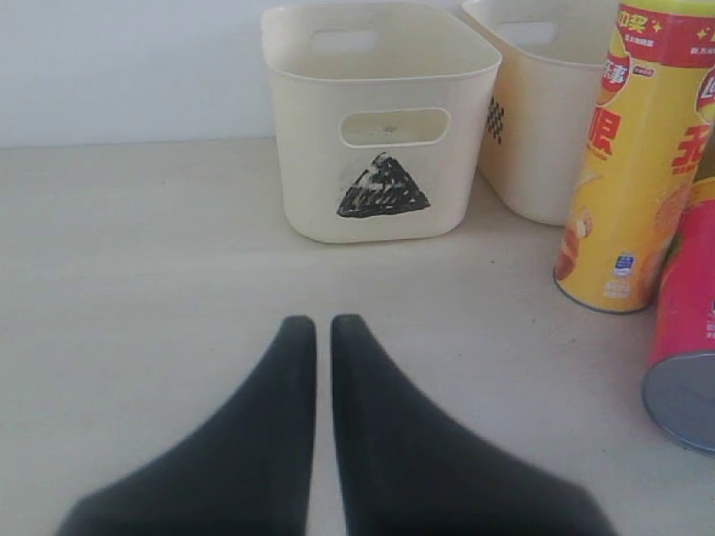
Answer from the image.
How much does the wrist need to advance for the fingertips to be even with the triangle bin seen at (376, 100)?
31.0 centimeters
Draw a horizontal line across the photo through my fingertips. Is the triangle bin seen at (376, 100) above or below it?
above
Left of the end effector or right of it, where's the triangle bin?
right
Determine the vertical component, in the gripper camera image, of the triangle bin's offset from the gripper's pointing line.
0.4 centimeters up
